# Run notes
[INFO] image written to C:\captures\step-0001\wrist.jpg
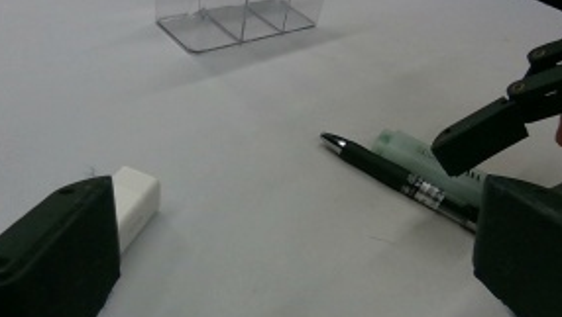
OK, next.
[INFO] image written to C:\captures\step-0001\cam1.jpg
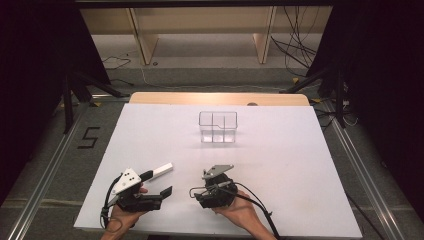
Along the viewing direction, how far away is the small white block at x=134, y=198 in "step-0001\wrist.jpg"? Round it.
approx. 7 in
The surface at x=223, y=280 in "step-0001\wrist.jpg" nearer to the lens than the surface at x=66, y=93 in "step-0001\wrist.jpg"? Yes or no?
yes
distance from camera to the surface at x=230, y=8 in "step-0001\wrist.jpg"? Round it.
approx. 12 in
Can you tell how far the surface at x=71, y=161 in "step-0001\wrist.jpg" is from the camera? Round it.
approx. 8 in
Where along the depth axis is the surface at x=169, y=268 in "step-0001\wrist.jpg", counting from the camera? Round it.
approx. 7 in
